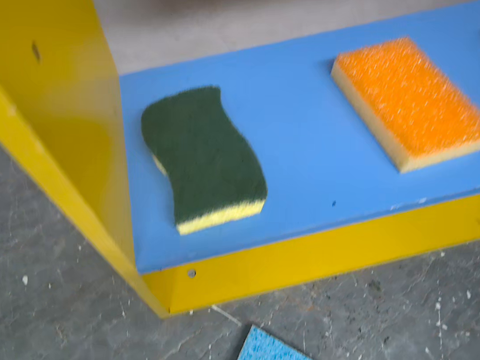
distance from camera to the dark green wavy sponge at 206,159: 21.7 cm
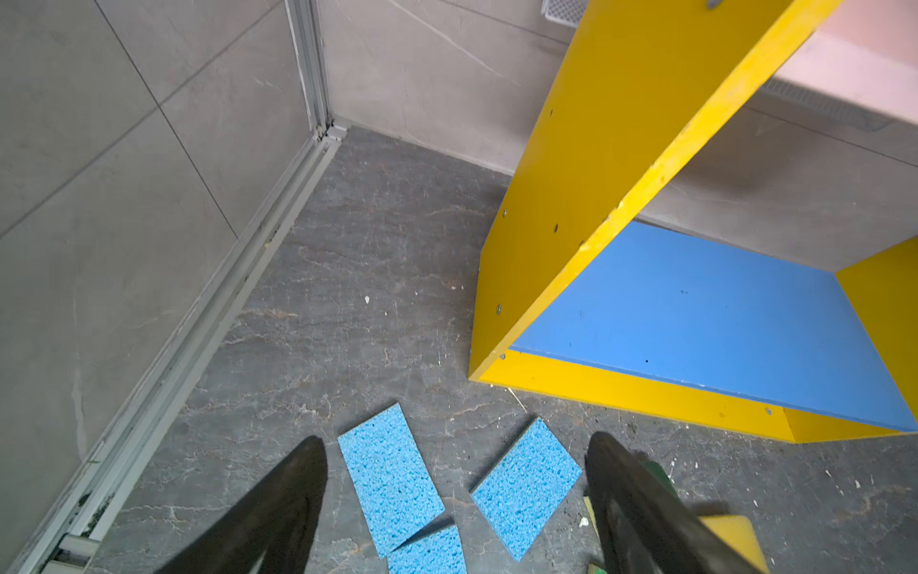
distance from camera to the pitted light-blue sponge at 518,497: 36.7 cm
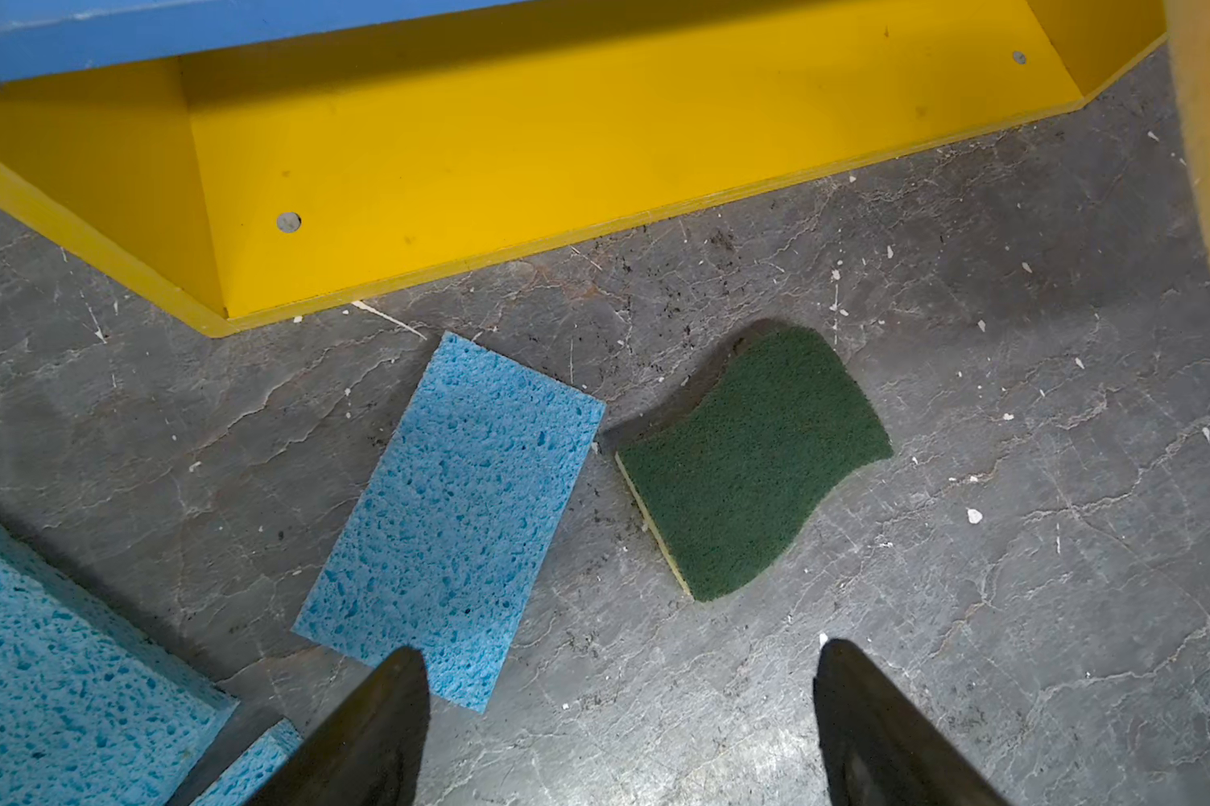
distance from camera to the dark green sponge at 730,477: 22.6 cm
